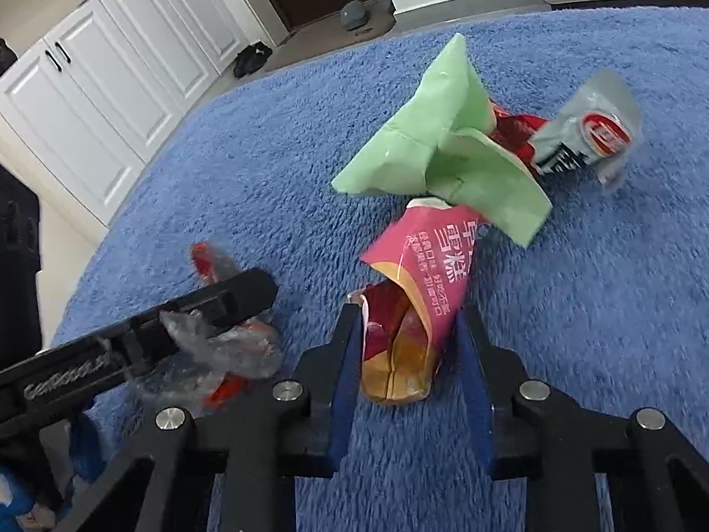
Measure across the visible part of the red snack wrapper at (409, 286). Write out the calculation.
True span ~ 7.1 cm
Opposite edges: (379, 402), (433, 198)
Span in the image = sqrt((433 - 379)**2 + (402 - 198)**2) = 211 px
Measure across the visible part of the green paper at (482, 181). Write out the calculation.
True span ~ 6.9 cm
Opposite edges: (398, 111), (538, 228)
Span in the image = sqrt((538 - 398)**2 + (228 - 111)**2) = 182 px
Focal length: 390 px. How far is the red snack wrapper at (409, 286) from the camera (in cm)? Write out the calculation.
Distance = focal length * true span / span in the image = 390 * 7.1 / 211 = 13.1 cm
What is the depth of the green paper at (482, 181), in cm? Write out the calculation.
Distance = focal length * true span / span in the image = 390 * 6.9 / 182 = 14.8 cm
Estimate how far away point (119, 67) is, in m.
1.318
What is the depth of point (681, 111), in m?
0.146
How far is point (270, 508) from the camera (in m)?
0.045
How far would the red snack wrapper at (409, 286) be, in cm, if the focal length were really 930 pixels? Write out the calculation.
Distance = focal length * true span / span in the image = 930 * 7.1 / 211 = 31.3 cm
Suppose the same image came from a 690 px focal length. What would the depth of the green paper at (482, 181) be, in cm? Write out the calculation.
Distance = focal length * true span / span in the image = 690 * 6.9 / 182 = 26.2 cm
